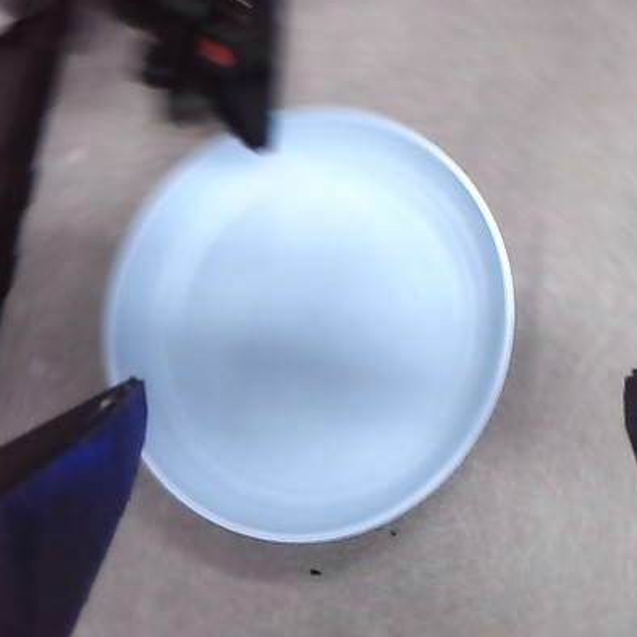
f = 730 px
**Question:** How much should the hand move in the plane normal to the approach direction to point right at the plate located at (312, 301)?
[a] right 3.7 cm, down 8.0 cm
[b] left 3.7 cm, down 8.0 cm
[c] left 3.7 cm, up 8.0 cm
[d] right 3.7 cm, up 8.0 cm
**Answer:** b

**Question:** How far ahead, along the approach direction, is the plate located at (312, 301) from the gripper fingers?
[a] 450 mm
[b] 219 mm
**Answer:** b

